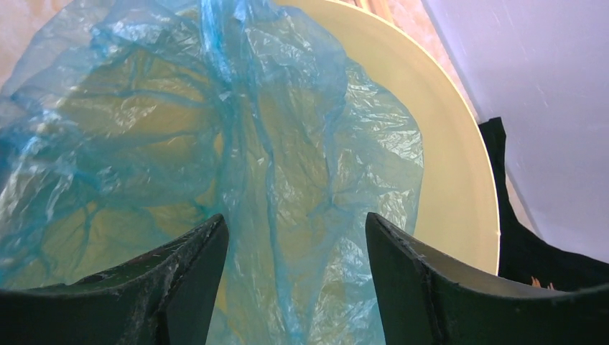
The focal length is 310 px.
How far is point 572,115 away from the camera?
0.49 meters

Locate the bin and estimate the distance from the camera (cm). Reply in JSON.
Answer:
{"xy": [459, 180], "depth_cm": 18.6}

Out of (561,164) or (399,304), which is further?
(561,164)

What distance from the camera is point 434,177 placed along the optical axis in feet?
0.64

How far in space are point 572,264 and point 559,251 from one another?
37 mm

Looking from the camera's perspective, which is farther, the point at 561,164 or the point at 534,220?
the point at 534,220

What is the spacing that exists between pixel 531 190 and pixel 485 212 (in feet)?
1.89

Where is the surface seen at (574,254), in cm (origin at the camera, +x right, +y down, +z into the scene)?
(45.7, 13.5, 52.1)

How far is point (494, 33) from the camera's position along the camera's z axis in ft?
1.60

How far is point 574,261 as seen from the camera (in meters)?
0.51

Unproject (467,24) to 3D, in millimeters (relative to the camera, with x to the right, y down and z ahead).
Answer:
(268, -247, 505)

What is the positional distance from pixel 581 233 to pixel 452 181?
647 mm

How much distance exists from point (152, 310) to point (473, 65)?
2.027ft

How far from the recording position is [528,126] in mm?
546

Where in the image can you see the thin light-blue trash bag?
(238,144)

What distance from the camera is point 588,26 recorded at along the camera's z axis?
40.6 centimetres

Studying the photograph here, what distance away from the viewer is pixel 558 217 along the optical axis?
630 millimetres

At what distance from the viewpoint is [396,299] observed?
0.10 meters

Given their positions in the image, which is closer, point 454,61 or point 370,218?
point 370,218
